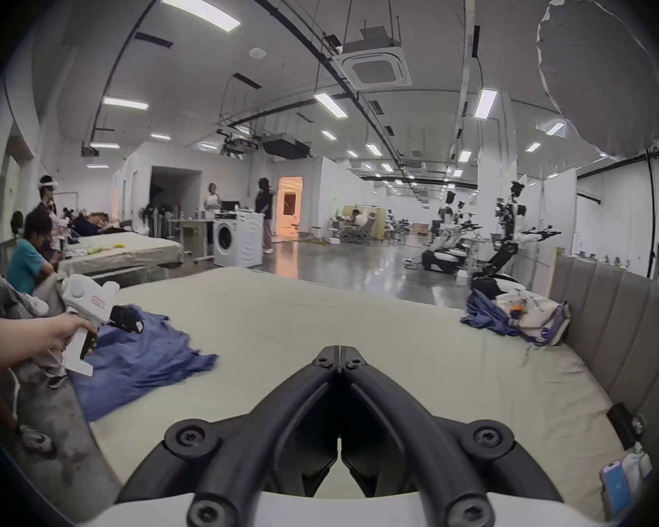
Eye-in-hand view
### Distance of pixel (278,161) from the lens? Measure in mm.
roughly 7533 millimeters

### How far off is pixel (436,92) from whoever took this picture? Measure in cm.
roughly 456.8 centimeters

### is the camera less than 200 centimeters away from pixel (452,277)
no

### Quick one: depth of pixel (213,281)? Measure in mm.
roughly 1104 millimeters

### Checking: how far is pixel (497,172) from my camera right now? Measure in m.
roughly 4.321 meters

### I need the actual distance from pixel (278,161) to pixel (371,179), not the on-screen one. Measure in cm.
roughly 358.9 centimeters

